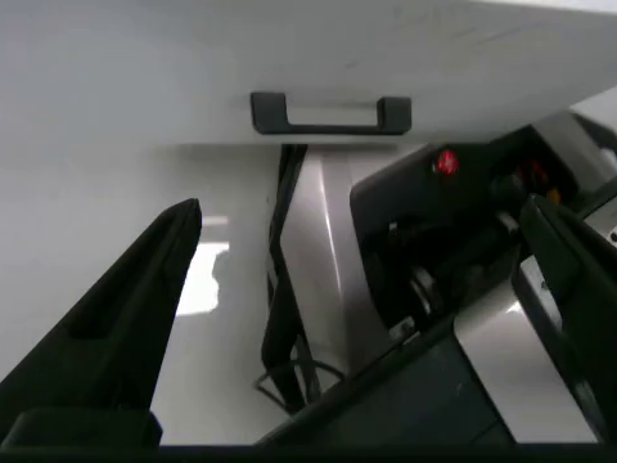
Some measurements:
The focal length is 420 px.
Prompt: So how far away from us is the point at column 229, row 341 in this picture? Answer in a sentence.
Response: Looking through the camera, the point at column 229, row 341 is about 68.1 cm away.

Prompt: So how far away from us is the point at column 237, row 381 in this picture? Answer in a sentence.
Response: Looking through the camera, the point at column 237, row 381 is about 68.9 cm away.

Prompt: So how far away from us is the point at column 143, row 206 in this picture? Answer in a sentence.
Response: Looking through the camera, the point at column 143, row 206 is about 63.1 cm away.

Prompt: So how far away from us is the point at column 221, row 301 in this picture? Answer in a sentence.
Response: Looking through the camera, the point at column 221, row 301 is about 67.1 cm away.

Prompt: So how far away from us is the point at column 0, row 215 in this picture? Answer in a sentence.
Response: Looking through the camera, the point at column 0, row 215 is about 59.2 cm away.

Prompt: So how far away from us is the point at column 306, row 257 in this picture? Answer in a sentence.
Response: Looking through the camera, the point at column 306, row 257 is about 47.2 cm away.

